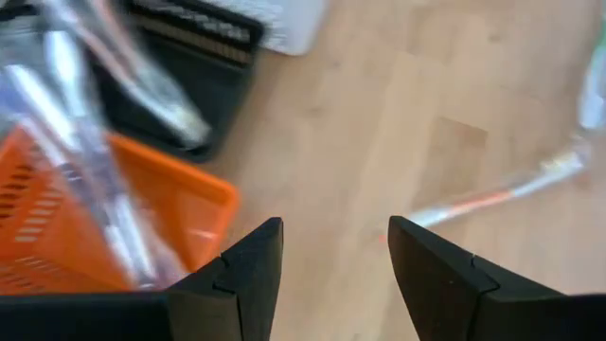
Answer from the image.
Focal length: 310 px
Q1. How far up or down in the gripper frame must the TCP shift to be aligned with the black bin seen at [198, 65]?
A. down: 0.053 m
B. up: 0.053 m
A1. B. up: 0.053 m

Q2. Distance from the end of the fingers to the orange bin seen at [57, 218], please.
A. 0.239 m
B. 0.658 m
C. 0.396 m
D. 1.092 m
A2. A. 0.239 m

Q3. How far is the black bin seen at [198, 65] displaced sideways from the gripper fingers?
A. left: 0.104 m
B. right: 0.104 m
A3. A. left: 0.104 m

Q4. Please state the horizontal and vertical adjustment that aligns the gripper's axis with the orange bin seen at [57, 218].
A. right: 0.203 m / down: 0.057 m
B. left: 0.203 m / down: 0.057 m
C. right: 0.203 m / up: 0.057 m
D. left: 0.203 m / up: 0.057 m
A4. B. left: 0.203 m / down: 0.057 m

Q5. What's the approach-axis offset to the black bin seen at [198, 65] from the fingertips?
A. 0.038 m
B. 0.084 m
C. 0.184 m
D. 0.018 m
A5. C. 0.184 m

